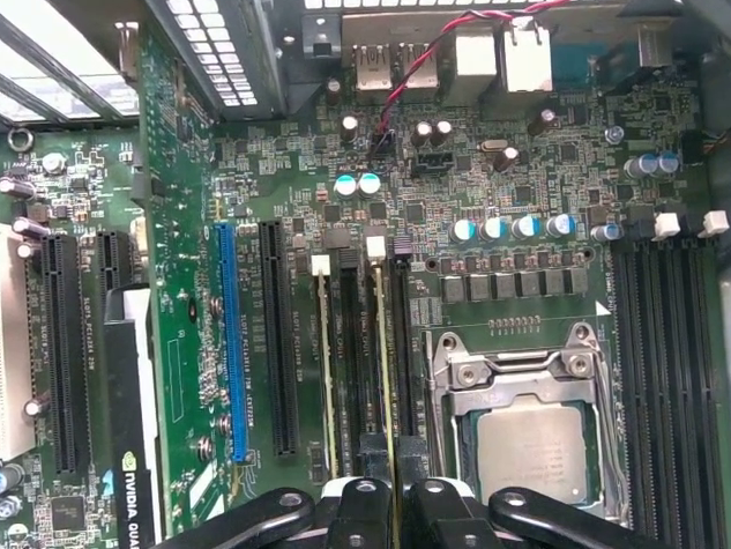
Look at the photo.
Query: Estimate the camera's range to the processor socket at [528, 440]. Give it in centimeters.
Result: 18.0
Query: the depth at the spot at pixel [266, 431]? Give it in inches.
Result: 7.1
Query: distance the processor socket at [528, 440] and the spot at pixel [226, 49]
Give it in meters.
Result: 0.174
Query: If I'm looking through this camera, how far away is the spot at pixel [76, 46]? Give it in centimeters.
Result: 12.7
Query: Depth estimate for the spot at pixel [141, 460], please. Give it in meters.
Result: 0.110
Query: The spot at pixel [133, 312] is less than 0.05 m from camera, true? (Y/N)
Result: N.
